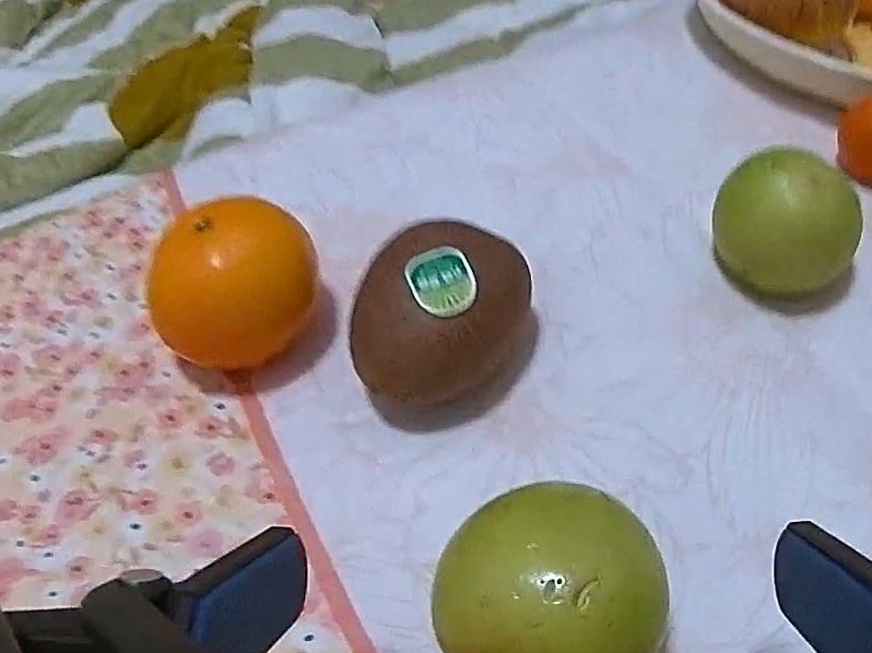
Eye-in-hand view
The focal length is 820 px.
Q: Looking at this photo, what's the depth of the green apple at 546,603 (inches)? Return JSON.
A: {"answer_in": 6.3}
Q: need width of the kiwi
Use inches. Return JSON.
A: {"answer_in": 1.9}
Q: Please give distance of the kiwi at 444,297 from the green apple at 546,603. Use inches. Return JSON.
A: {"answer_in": 3.8}
